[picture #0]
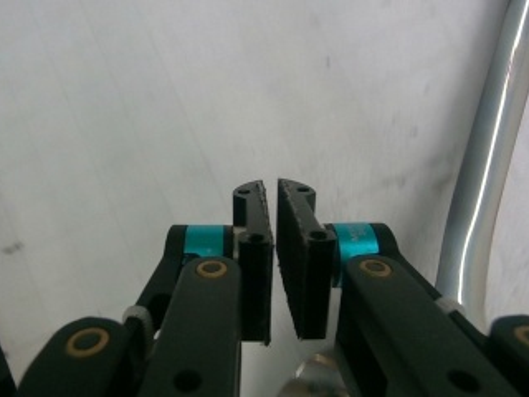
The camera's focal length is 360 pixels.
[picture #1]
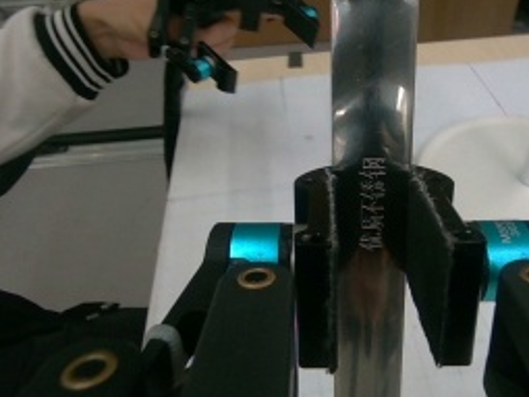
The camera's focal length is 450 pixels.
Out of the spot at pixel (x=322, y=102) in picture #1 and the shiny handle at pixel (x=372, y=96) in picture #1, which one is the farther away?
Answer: the spot at pixel (x=322, y=102) in picture #1
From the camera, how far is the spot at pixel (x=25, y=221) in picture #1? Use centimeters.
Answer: around 138.7 cm
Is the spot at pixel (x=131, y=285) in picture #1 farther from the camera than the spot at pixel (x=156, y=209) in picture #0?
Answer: yes
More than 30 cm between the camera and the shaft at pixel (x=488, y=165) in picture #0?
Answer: no
